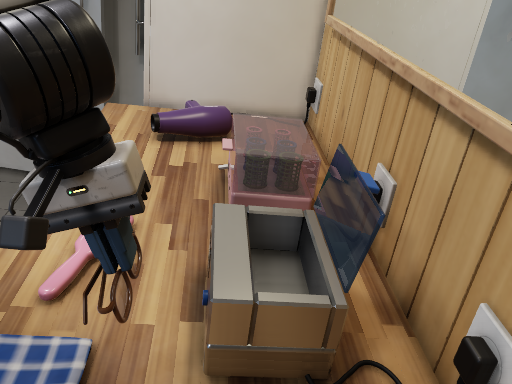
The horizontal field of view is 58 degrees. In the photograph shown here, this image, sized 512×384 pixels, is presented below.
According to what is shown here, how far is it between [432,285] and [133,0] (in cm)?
244.2

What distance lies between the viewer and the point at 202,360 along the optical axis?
0.551 metres

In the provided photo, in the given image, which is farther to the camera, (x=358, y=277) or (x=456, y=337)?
(x=358, y=277)

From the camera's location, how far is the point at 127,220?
0.462 m

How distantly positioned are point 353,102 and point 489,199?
53.1 centimetres

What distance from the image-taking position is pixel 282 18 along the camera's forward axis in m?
1.278

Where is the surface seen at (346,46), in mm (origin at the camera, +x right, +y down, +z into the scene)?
(209, -337, 1068)

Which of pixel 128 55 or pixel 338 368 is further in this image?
pixel 128 55

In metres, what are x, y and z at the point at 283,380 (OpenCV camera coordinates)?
(0.032, 0.220, 0.539)

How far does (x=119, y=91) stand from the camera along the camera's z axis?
2766mm

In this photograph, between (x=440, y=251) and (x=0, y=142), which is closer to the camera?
(x=440, y=251)

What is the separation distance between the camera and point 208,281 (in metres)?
0.586

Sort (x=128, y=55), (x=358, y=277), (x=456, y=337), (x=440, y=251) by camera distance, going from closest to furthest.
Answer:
(x=456, y=337) < (x=440, y=251) < (x=358, y=277) < (x=128, y=55)

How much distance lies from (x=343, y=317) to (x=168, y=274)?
0.292 m

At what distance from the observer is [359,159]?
0.918 metres

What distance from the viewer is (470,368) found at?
1.482 feet

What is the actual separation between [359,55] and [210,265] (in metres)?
0.622

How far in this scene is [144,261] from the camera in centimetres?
70.7

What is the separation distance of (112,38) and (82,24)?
248.1 centimetres

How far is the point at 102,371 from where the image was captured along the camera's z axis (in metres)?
0.520

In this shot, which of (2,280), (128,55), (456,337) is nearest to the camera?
(456,337)

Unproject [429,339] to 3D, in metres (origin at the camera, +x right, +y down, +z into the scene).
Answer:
(0.224, 0.190, 0.595)

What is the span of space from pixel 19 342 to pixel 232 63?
38.76 inches
